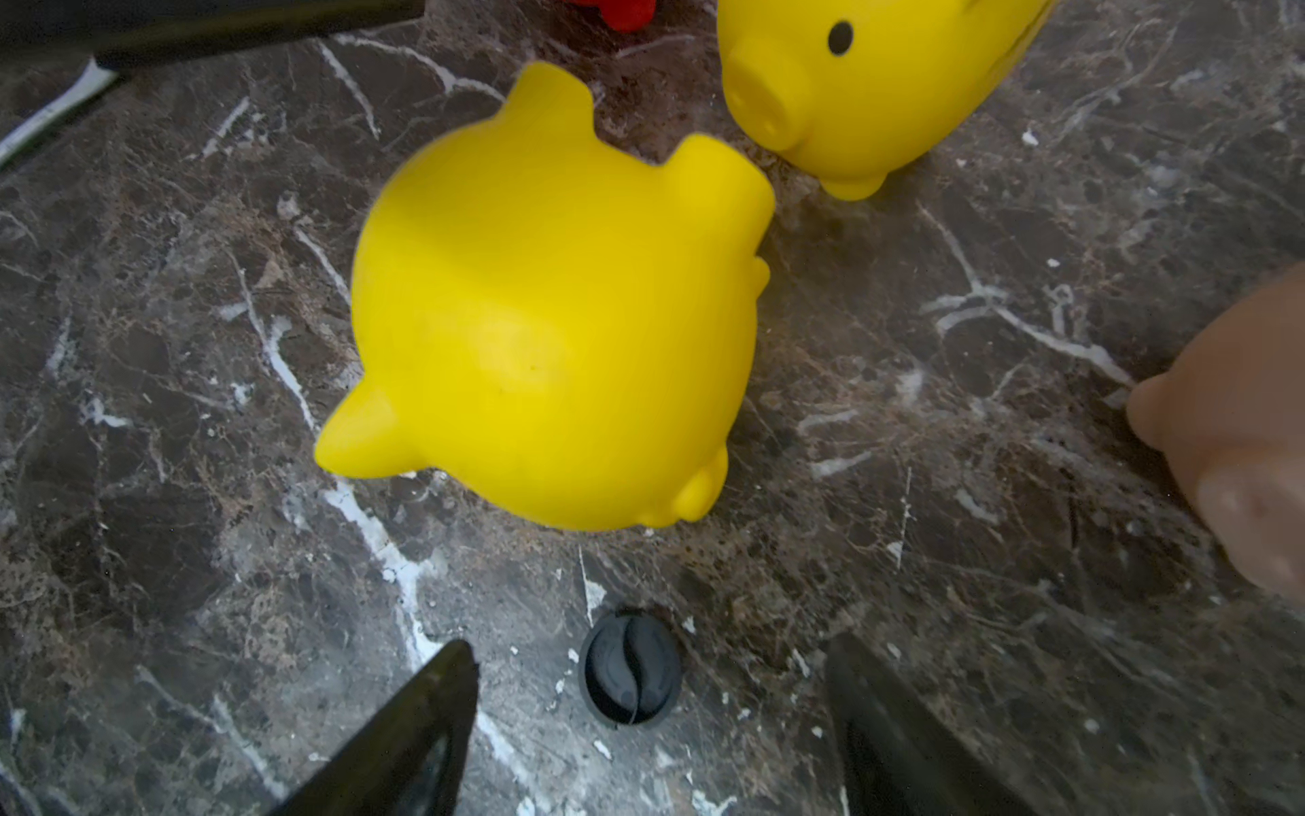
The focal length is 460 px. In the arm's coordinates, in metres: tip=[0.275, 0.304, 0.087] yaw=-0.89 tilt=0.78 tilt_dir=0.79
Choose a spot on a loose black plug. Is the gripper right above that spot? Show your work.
Loose black plug: at (631, 667)
Spot straight below the gripper: (674, 622)
Gap right in the picture ≈ -0.016 m
Gap up in the picture ≈ -0.014 m
Picture right, in the arm's axes = (cos(yaw), sin(yaw)) = (cos(-0.89), sin(-0.89)) = (0.629, -0.777)
Picture up, in the arm's axes = (-sin(yaw), cos(yaw)) = (0.777, 0.629)
Move = gap right * picture right + gap up * picture up = -0.016 * (0.629, -0.777) + (-0.014) * (0.777, 0.629) = (-0.021, 0.004) m
Target = tip + move = (0.275, 0.304) + (-0.021, 0.004) = (0.254, 0.308) m
Length of the move = sqrt((-0.021)^2 + 0.004^2) = 0.021 m
Lined up (within 0.02 m)? 0.021 >= 0.02, so no
